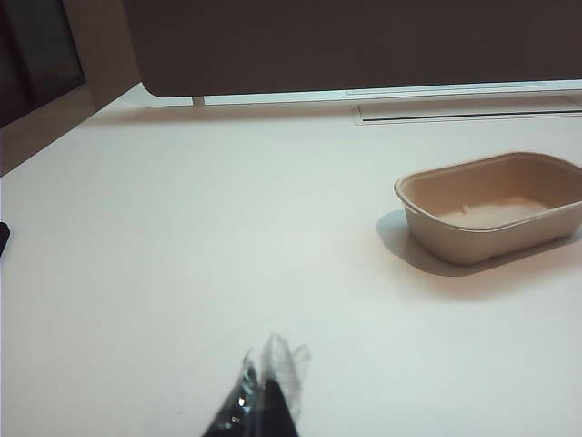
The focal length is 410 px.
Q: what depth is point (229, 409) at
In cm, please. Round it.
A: 25 cm
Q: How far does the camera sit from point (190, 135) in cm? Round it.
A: 69 cm
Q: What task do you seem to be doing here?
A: Possibly reaching for a container
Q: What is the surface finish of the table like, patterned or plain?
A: Plain and smooth
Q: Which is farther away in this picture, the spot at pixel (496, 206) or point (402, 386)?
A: The spot at pixel (496, 206)
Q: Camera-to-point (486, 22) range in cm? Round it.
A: 73 cm
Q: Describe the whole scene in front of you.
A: A tan, open container with rounded corners sits on the right side of a white table. A dark panel runs along the far side of the table, and the blurry tip of a gripper shows at the bottom. Part of a small black object is just visible at the left edge.
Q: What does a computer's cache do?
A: It keeps frequently used data close at hand so it can be accessed faster.
